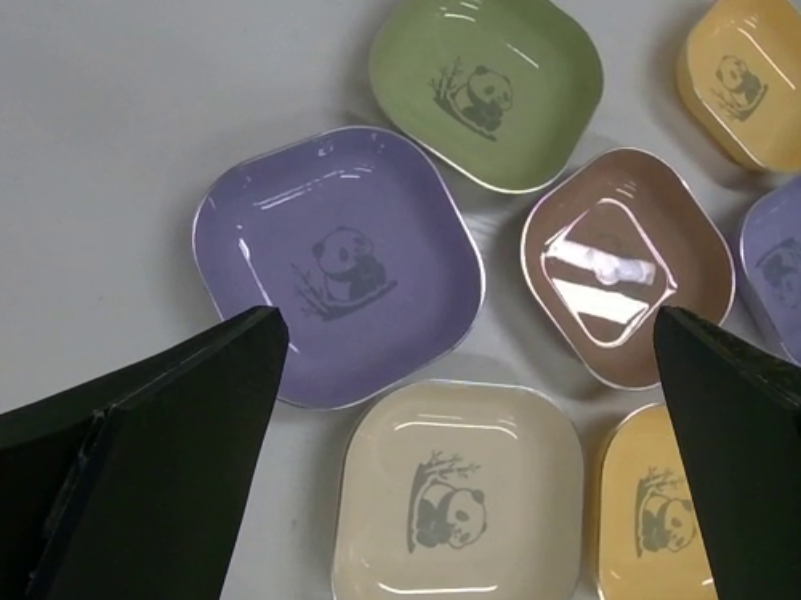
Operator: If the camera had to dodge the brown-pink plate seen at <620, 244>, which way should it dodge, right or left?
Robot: Left
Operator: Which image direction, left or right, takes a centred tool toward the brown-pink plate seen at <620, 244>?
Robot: Right
